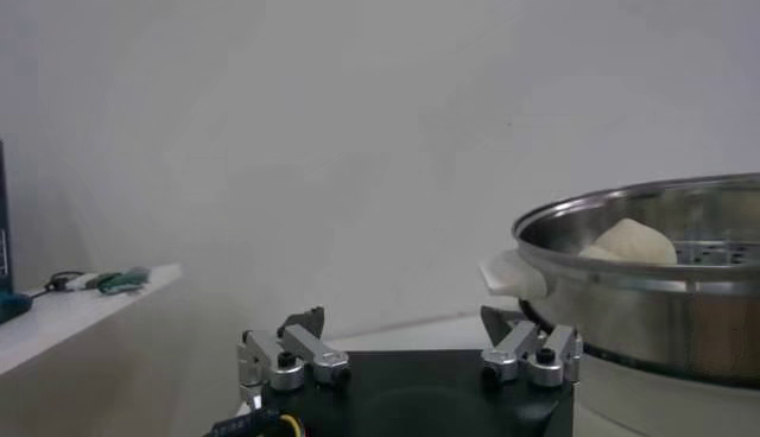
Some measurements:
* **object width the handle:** 1.6 in.
